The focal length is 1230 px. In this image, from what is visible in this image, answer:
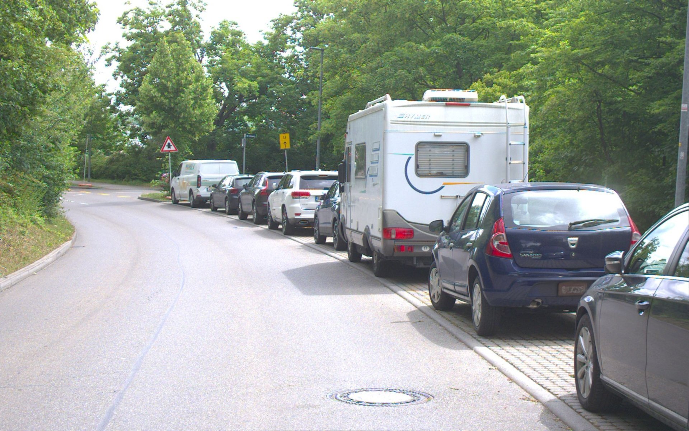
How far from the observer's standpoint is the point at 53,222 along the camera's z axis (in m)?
30.7

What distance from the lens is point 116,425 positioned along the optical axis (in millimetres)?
7946

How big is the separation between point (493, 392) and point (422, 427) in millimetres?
1391

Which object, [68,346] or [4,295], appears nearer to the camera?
[68,346]

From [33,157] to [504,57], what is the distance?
1822 cm

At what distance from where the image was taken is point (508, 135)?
718 inches

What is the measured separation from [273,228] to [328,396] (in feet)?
91.7

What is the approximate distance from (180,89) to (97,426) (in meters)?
50.4

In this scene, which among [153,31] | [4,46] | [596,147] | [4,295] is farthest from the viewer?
[153,31]

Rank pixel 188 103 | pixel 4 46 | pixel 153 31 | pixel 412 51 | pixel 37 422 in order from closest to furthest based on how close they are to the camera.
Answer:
1. pixel 37 422
2. pixel 4 46
3. pixel 412 51
4. pixel 188 103
5. pixel 153 31

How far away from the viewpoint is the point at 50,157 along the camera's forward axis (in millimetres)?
30997

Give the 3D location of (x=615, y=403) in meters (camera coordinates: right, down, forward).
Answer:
(1.73, 1.21, 7.79)

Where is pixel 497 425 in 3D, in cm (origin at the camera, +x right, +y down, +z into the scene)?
(101, 139, 801)

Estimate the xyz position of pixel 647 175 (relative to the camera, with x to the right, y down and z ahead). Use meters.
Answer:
(5.92, -0.68, 23.84)

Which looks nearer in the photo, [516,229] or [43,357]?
[43,357]

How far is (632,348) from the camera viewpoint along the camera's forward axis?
287 inches

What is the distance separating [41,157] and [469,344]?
828 inches

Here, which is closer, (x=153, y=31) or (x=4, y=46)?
(x=4, y=46)

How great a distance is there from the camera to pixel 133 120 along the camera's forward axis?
77768mm

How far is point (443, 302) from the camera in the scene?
1491 centimetres

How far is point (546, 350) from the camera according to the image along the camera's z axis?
11.4 meters

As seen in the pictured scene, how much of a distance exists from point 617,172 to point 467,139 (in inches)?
309

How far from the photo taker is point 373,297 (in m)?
17.1
